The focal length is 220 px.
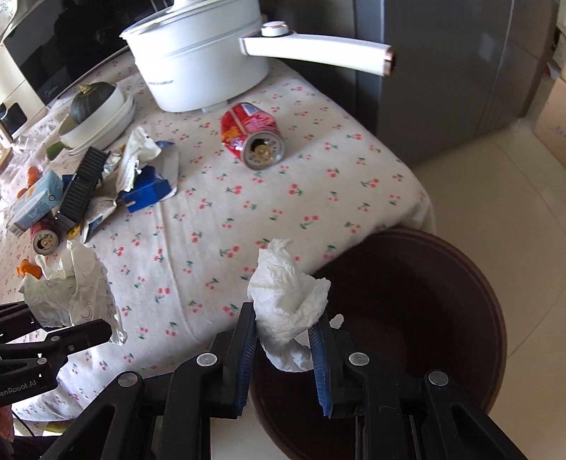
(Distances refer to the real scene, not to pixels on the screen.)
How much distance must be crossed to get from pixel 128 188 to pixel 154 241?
0.246 feet

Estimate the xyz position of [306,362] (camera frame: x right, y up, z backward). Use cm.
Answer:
(1.2, -6.4, -11.3)

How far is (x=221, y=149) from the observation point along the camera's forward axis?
0.29 metres

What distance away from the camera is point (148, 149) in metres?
0.25

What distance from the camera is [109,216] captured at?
0.872 ft

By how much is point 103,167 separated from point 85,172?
2.5cm

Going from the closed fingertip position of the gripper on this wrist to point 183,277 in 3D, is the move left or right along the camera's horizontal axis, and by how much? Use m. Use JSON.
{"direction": "left", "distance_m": 0.090}

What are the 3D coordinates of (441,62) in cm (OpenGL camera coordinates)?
(30.9, 33.7, -32.2)

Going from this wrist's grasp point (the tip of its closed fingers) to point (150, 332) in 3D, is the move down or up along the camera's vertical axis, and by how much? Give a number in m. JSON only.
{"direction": "down", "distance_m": 0.050}

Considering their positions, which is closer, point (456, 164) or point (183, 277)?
point (183, 277)

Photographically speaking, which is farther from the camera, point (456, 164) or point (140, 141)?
point (456, 164)

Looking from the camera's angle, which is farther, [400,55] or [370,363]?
[400,55]

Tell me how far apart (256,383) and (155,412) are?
15.2cm

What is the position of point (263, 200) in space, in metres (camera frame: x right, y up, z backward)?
(-0.018, 0.035, -0.240)

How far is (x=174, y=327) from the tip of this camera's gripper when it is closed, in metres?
0.12

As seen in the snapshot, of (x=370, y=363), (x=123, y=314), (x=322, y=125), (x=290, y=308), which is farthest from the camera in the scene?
(x=322, y=125)

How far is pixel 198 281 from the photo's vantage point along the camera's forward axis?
0.681ft

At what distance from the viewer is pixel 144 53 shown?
25.2 cm

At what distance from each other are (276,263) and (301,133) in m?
0.21

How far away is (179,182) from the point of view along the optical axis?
0.27m

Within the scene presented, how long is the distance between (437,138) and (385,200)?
44.1 centimetres

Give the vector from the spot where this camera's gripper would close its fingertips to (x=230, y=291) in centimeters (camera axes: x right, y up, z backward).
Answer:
(-4.4, -1.0, -7.0)

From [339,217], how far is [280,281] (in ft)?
0.40

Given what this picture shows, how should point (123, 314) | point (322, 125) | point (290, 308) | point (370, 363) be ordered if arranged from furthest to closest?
point (322, 125), point (123, 314), point (290, 308), point (370, 363)

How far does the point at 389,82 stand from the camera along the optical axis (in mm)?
325

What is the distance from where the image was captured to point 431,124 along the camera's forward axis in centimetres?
44.2

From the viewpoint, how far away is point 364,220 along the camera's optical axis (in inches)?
8.34
